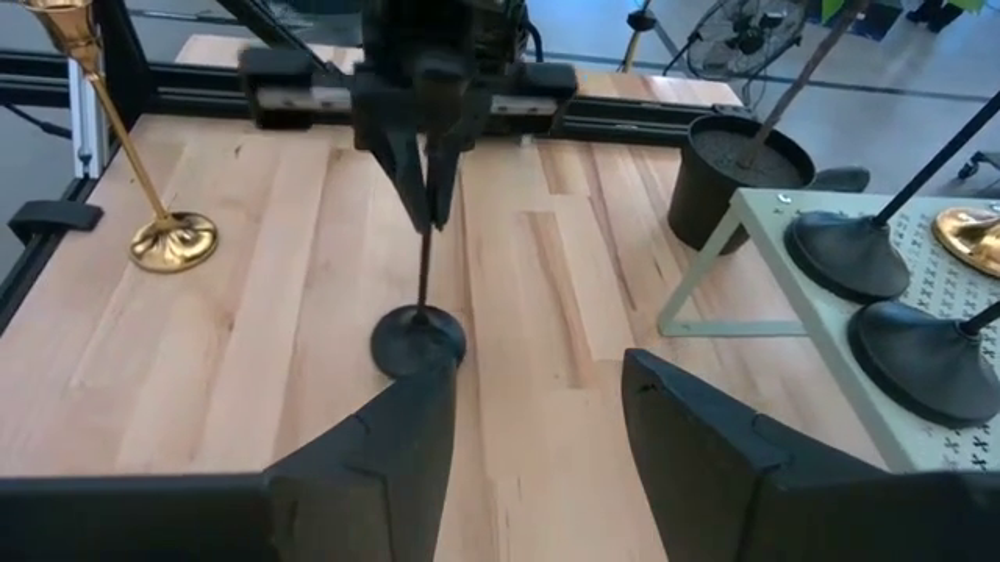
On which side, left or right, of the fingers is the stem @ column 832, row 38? right
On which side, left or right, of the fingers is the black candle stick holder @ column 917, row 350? right
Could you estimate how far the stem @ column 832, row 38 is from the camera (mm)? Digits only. 384
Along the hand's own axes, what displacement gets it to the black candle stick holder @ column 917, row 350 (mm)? right 186, down 55 and forward 113
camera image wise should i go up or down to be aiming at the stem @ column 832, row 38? up
